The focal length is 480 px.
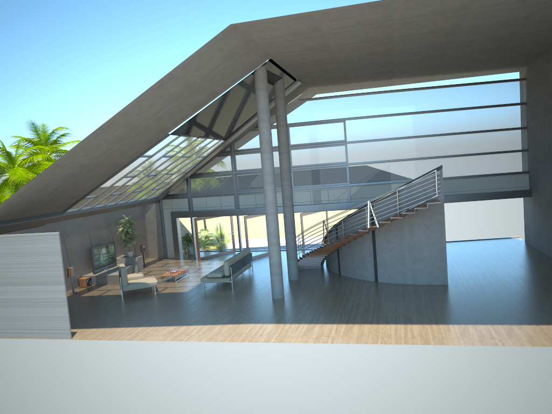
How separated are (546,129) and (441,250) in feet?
21.1

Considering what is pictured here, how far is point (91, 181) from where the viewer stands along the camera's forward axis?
14.8 m

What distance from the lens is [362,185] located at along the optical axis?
19.9 m

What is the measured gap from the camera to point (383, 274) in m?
15.3

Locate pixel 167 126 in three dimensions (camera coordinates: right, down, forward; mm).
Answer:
(-3199, -2386, 14151)

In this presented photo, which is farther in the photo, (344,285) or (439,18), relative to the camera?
(344,285)

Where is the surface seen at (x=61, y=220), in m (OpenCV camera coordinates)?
(-7.33, 0.47, 16.36)

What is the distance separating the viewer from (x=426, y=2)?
9.98 meters

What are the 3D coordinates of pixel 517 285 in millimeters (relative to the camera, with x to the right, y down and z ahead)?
(6997, 2286, 13836)

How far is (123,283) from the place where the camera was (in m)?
16.0

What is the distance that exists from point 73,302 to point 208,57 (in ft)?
31.8

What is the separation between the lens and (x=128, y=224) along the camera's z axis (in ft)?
66.7

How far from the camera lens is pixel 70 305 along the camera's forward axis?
51.1 feet

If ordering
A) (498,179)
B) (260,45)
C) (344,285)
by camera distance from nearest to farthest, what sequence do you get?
(260,45)
(344,285)
(498,179)

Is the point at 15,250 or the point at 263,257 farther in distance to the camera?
the point at 263,257

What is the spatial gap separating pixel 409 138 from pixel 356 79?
131 inches

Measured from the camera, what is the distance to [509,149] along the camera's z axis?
19344mm

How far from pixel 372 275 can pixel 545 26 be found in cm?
860

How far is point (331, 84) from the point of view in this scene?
19.3m

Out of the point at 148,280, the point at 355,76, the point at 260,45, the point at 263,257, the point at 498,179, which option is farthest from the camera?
the point at 263,257

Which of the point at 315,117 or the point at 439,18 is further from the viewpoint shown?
the point at 315,117

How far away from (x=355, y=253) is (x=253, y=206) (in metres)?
6.41

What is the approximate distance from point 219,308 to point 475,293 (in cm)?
728
